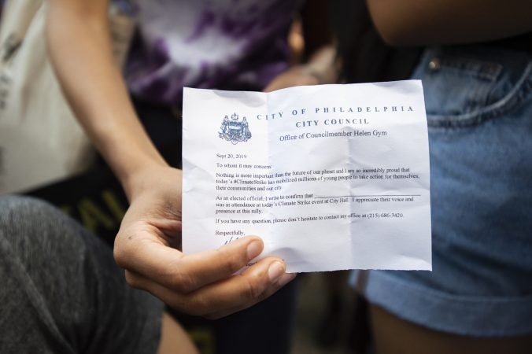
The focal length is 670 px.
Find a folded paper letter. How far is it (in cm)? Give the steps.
Pixel: (310, 175)
Opposite edges: (182, 158), (428, 186)
Size in the image = sqrt((428 - 182)**2 + (186 - 158)**2) = 248 px
Actual size ~ 14.1 cm
Distance from the camera = focal length * actual size / size in the image = 670 * 14.1 / 248 = 38.1 cm
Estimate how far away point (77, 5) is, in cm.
54.0
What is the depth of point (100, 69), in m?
0.52
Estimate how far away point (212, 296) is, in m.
0.38
